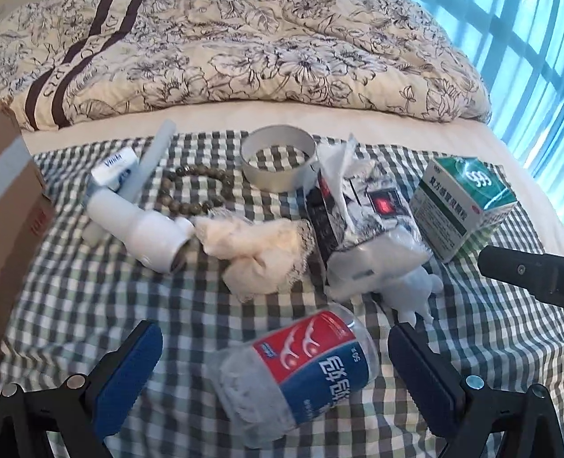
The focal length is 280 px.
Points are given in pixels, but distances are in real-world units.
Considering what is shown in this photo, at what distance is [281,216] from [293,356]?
0.511 ft

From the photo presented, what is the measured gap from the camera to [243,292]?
0.637ft

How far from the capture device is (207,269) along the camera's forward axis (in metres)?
0.218

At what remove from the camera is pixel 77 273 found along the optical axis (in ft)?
0.634

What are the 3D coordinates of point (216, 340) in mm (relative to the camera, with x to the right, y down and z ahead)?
(-46, 78, 179)

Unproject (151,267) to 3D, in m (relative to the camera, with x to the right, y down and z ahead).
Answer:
(-0.102, 0.029, 0.196)

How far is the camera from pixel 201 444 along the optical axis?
0.128 metres

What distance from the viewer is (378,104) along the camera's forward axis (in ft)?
1.423

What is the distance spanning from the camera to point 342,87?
0.412 meters

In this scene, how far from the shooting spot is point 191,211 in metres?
0.257

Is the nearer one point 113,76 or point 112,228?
point 112,228

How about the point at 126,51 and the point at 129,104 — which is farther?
the point at 126,51

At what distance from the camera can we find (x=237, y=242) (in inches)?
7.52

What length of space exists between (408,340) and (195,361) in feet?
0.461

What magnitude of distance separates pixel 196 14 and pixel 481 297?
0.817 meters

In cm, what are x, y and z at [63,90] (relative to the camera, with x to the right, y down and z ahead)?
(-42.1, -28.2, 35.8)

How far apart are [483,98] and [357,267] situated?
0.575 m

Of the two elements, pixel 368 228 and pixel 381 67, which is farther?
pixel 381 67

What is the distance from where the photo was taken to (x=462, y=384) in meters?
0.062

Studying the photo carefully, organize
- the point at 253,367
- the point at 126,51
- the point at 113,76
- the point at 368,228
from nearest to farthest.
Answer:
the point at 253,367
the point at 368,228
the point at 113,76
the point at 126,51

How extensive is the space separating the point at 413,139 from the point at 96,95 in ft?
1.809

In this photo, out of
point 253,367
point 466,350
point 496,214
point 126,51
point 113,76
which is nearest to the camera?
point 253,367

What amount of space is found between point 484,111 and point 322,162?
0.577 meters
